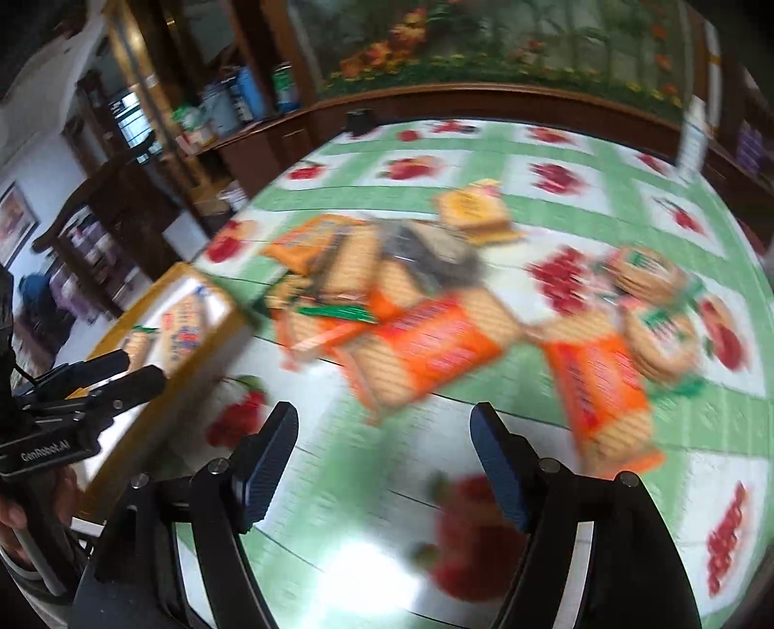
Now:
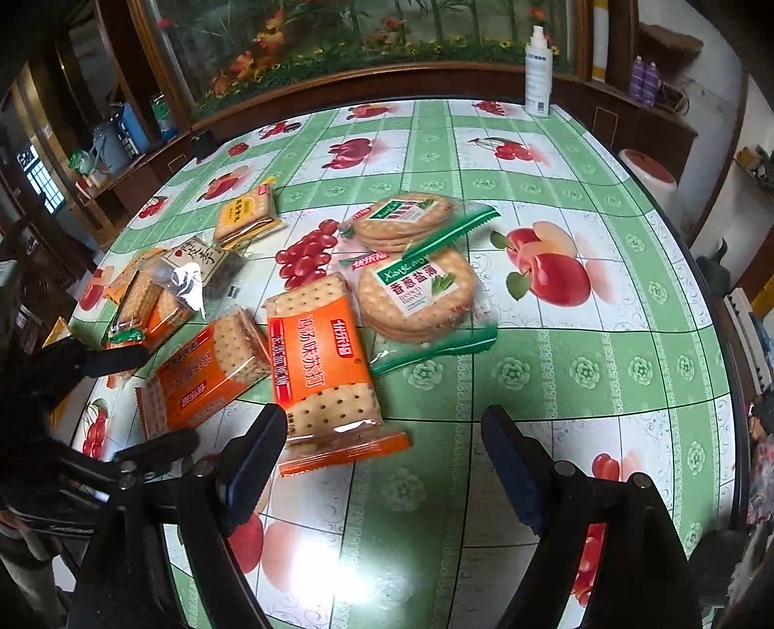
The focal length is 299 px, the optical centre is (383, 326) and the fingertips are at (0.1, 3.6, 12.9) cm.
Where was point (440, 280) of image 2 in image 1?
[681, 334]
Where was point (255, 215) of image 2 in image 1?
[497, 217]
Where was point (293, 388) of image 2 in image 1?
[595, 411]
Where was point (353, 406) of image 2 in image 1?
[641, 428]
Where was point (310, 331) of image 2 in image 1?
[597, 359]
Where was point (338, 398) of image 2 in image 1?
[631, 422]
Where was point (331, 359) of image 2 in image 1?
[625, 388]
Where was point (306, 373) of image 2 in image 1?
[603, 397]
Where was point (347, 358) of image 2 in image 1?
[633, 388]
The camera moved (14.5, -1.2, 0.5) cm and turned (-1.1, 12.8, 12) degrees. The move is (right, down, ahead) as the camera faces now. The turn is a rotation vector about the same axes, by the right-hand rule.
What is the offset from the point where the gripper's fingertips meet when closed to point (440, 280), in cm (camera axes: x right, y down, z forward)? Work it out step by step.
In image 1: (681, 334)
Lens distortion: too large to triangulate
Depth ~ 17.6 cm
Right of the camera ~ 3.5 cm
Down from the camera ~ -2.8 cm
Offset = (right, down, depth) - fingertips = (3.5, -2.8, 17.6) - (0.1, 3.6, 12.9) = (3.4, -6.4, 4.7) cm
Between the fingers? no
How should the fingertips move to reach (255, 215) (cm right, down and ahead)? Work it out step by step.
In image 1: (497, 217)
Lens distortion: too large to triangulate
Depth ~ 25.3 cm
Right of the camera ~ -12.3 cm
Down from the camera ~ -10.7 cm
Offset = (right, down, depth) - fingertips = (-12.3, -10.7, 25.3) - (0.1, 3.6, 12.9) = (-12.4, -14.3, 12.4) cm
Between the fingers? no
